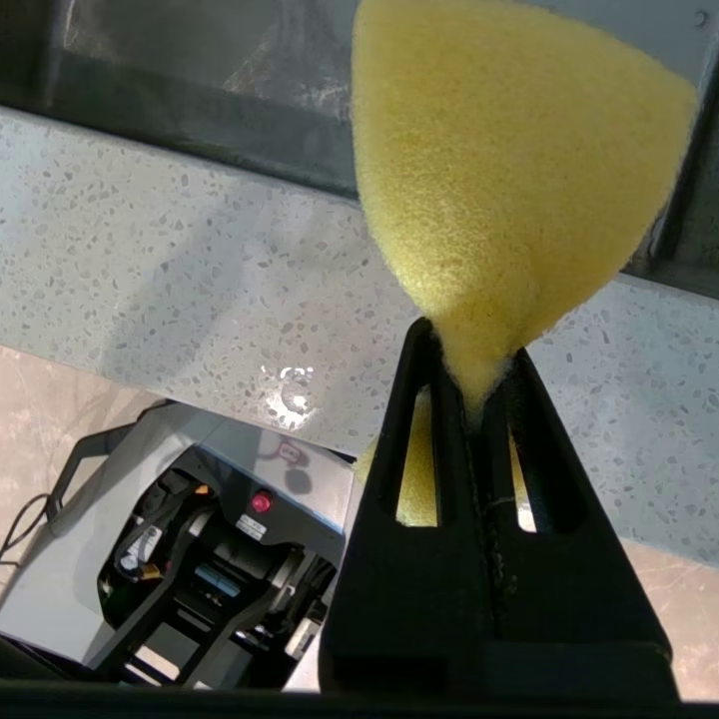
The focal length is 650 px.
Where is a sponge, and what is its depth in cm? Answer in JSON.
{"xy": [524, 118], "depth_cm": 9.9}
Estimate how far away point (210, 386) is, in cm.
27.9
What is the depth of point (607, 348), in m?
0.26
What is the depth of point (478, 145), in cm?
9.9
